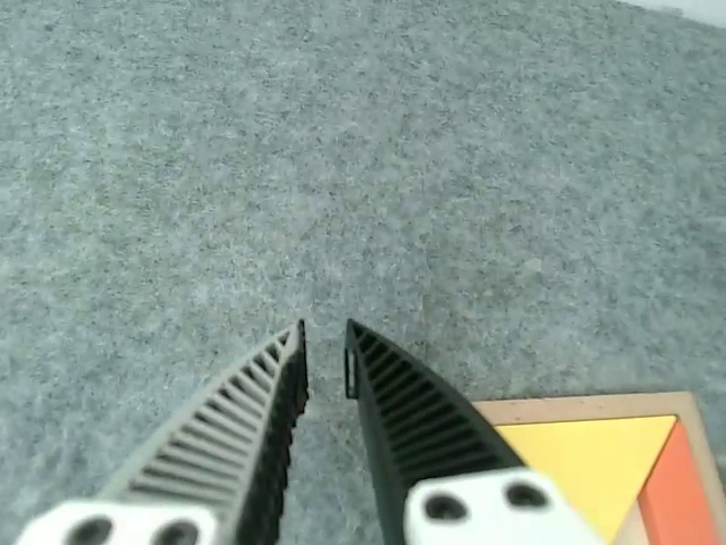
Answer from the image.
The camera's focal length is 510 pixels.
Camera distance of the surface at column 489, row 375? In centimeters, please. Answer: 22.4
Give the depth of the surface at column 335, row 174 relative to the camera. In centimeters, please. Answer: 25.3
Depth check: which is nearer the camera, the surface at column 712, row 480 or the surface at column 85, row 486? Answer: surface at column 85, row 486
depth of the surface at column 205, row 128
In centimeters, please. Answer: 25.1
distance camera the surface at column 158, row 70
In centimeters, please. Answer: 26.0
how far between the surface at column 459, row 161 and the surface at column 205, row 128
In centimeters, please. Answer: 13.0
